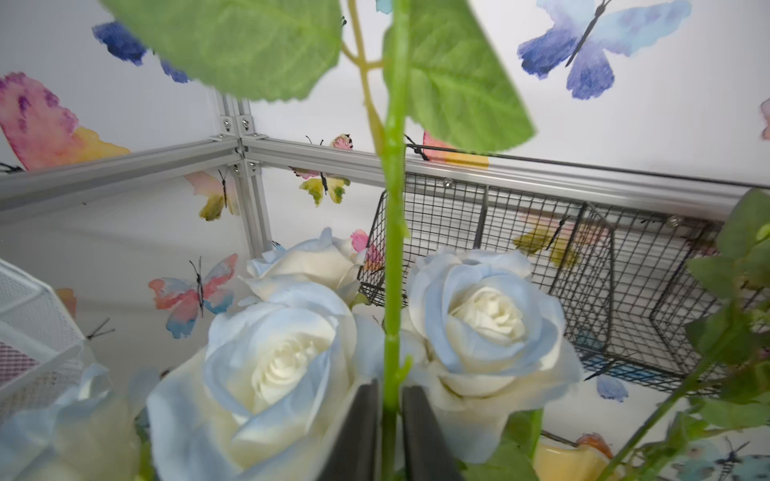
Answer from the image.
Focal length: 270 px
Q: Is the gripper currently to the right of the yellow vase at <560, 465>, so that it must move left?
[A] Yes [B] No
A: B
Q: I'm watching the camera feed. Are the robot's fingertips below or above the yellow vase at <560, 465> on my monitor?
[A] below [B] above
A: B
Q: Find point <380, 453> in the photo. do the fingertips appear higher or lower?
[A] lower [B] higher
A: B
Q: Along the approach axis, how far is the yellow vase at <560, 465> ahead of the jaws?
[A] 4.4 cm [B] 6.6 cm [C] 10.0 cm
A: B
